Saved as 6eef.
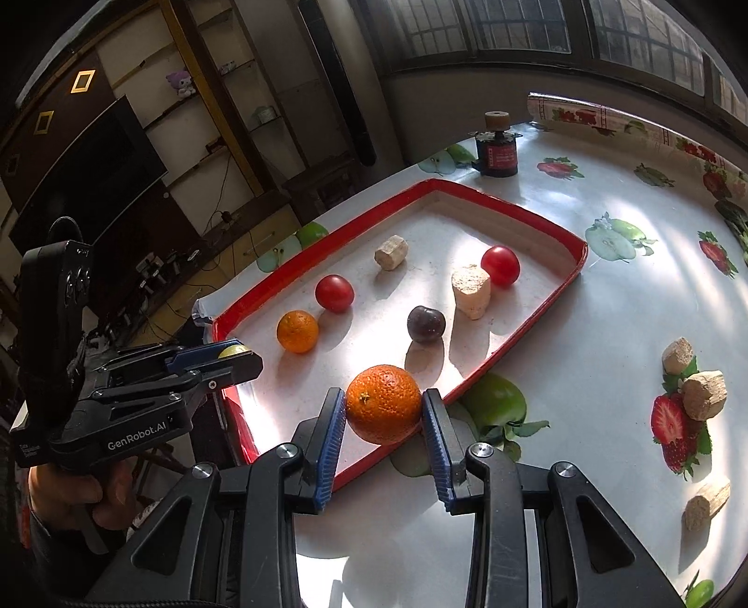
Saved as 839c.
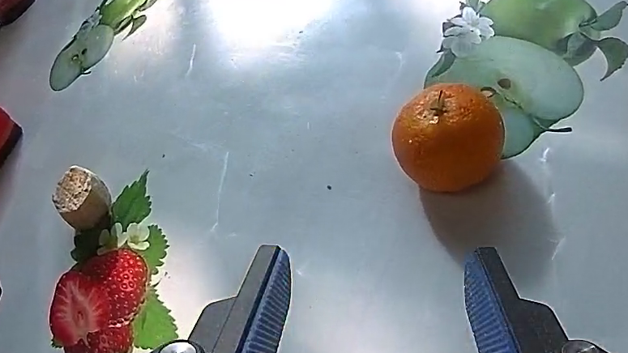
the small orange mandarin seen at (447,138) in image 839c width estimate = 36 mm
